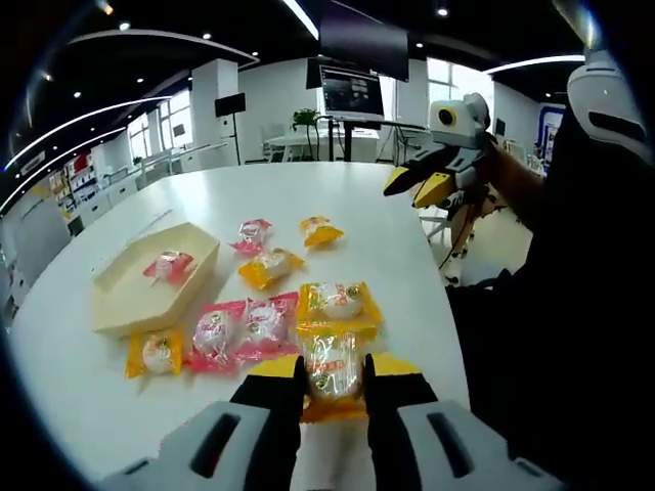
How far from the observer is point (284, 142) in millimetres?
2019

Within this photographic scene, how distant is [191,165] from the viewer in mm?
2359

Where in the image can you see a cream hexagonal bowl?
(121, 297)

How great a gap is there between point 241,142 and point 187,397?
5.37 meters

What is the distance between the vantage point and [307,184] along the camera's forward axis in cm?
50.3

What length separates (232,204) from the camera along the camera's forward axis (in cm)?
41.8

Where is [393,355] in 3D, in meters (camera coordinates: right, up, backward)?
(0.046, -0.082, -0.149)

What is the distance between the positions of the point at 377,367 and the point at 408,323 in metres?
0.10

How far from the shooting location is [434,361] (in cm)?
13.9

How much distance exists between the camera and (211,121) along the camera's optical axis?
311.5 centimetres

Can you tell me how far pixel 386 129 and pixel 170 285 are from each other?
14.916ft

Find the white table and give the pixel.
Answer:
(389,246)

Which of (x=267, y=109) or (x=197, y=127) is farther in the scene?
(x=267, y=109)

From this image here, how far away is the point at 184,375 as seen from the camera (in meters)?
0.12

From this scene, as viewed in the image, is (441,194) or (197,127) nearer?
(441,194)

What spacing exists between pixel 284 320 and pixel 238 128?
505.0 cm

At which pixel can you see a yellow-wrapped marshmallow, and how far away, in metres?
(330, 348), 0.103 metres

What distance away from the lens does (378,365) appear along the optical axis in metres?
0.09

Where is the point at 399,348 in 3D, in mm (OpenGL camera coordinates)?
(52, -78, -154)

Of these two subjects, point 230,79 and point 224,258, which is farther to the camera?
point 230,79
